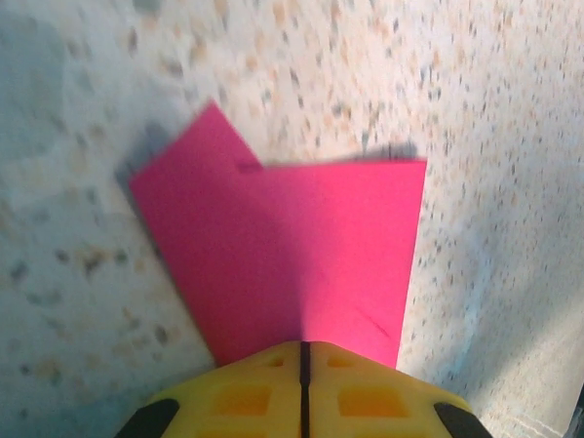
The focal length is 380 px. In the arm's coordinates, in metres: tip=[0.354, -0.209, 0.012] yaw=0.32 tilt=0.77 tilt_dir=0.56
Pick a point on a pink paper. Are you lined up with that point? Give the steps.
Pink paper: at (286, 254)
Spot straight below the gripper: (298, 354)
Error right in the image: about -0.005 m
Error up in the image: about 0.029 m
Image right, in the arm's axes = (cos(yaw), sin(yaw)) = (cos(0.32), sin(0.32)) = (0.949, 0.315)
Image up, in the arm's axes = (-sin(yaw), cos(yaw)) = (-0.315, 0.949)
Move = error right * image right + error up * image up = -0.005 * (0.949, 0.315) + 0.029 * (-0.315, 0.949) = (-0.014, 0.026) m
Target = tip + move = (0.354, -0.209) + (-0.014, 0.026) = (0.340, -0.183) m
Length of the move = sqrt((-0.014)^2 + 0.026^2) = 0.030 m
Lined up (within 0.02 m)? 0.030 >= 0.02, so no
